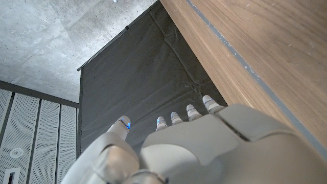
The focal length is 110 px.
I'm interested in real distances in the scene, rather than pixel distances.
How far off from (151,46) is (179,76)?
32.0 centimetres

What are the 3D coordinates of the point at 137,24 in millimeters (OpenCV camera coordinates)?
(-200, -547, 957)

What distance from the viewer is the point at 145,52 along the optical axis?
776 millimetres

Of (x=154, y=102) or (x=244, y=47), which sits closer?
(x=244, y=47)

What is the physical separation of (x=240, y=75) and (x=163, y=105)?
34.9cm

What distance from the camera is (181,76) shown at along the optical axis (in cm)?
59.1

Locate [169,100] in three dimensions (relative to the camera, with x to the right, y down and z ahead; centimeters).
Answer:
(4.2, 2.3, 56.8)

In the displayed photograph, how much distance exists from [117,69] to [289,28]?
855mm

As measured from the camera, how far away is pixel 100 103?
769mm

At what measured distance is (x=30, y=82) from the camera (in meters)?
1.152

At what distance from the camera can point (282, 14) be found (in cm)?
13.9

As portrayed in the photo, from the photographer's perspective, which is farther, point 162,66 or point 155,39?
point 155,39

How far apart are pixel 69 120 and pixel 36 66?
2.006 ft

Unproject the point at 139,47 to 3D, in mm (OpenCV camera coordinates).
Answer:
(-153, -313, 820)

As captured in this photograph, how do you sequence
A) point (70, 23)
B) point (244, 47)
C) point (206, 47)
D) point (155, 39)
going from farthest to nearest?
point (70, 23)
point (155, 39)
point (206, 47)
point (244, 47)

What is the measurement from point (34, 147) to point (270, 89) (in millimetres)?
1636

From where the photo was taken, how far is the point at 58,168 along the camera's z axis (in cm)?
107.0

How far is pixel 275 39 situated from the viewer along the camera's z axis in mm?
160

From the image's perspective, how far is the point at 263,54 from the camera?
7.57 inches

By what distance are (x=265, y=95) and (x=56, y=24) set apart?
51.00 inches

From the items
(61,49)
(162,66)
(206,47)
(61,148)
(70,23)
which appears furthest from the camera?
(61,148)

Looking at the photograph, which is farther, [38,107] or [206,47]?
[38,107]

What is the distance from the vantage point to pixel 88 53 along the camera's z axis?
111.9cm
